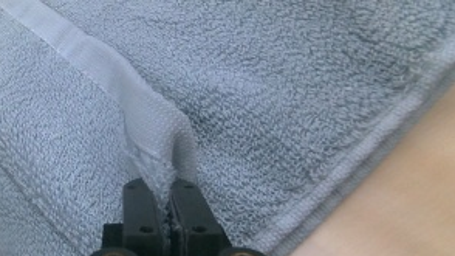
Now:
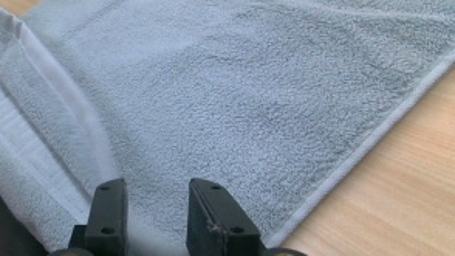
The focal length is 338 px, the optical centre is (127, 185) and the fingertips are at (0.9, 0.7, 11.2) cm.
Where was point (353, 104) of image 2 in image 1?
[324, 107]
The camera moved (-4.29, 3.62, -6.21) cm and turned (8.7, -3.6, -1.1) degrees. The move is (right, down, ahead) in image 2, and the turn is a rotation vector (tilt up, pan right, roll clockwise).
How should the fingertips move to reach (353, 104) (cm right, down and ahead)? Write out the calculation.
Same point in image 1: (324, 107)
Lens distortion: small
Without the rotation = (324, 107) rotated by (-8.7, 3.6, 1.1) degrees = (350, 162)
Shift in y = 162 − 104 = 58 px
Pixels from centre = 162 − 185 = -23 px
Depth = (focal length × move down − pixels from centre × move ahead) ÷ shift = (338 × 3.62 − (-23) × (-6.21)) ÷ 58 = (1223.56 − 142.83) ÷ 58 = 1080.73 ÷ 58 = 18.6 cm
Right of the camera ≈ 12.6 cm
Down from the camera ≈ -4.5 cm
From the fingertips = (right, down, depth) − fingertips = (12.6, -4.5, 18.6) − (0.9, 0.7, 11.2) = (11.7, -5.2, 7.4) cm
Between the fingers? no
